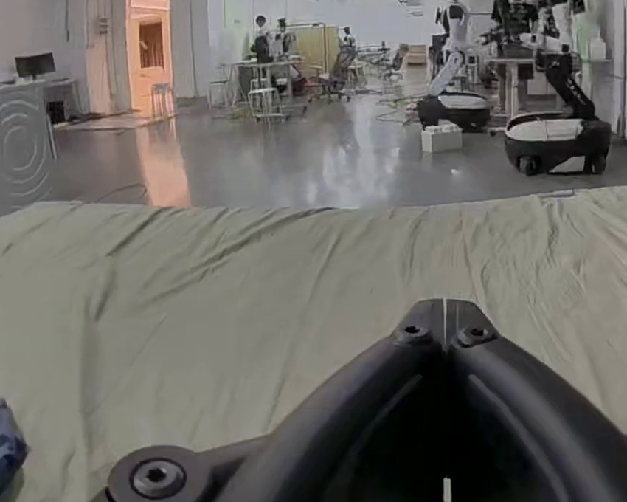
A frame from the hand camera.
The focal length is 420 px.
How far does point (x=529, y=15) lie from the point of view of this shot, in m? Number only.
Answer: 2.045
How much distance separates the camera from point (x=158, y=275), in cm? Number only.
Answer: 79.9
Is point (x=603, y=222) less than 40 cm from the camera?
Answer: Nope.
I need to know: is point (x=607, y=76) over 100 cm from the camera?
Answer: Yep.
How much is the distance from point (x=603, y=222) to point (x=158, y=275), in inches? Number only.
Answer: 35.1
